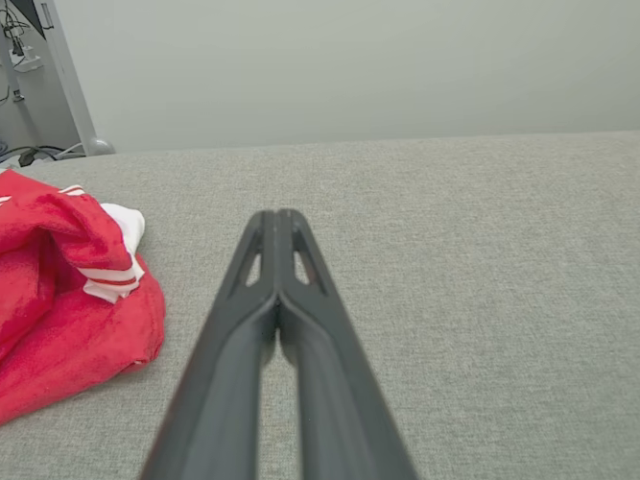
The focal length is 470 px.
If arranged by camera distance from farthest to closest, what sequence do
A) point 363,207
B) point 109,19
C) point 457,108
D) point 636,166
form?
point 457,108
point 109,19
point 636,166
point 363,207

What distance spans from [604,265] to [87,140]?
0.692 m

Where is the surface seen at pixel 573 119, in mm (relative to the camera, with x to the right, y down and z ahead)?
(360, -174, 703)

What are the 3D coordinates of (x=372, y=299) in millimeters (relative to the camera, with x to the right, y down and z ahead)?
(31, 35, 295)

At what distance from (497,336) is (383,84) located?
1.523ft

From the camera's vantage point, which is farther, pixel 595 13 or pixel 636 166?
pixel 595 13

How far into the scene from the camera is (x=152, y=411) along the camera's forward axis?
241mm

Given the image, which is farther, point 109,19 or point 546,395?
point 109,19

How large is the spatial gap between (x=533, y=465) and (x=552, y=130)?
1.965 ft

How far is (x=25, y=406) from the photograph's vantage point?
234mm

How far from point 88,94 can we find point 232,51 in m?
0.233

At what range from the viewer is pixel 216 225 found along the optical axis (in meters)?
0.348

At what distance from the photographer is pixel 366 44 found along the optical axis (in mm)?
614

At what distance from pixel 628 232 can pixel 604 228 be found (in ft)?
0.045

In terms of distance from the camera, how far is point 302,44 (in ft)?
1.997

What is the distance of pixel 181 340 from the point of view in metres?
0.272

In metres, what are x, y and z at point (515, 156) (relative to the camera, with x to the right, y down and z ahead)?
(0.169, -0.074, 0.427)

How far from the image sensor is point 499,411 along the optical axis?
247 millimetres

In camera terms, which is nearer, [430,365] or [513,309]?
[430,365]

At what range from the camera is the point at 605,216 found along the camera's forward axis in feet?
1.165

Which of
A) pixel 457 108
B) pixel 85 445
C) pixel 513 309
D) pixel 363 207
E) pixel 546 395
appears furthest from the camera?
pixel 457 108

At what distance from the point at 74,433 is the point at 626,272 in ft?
1.088

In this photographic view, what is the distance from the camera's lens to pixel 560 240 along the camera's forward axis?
1.099 feet
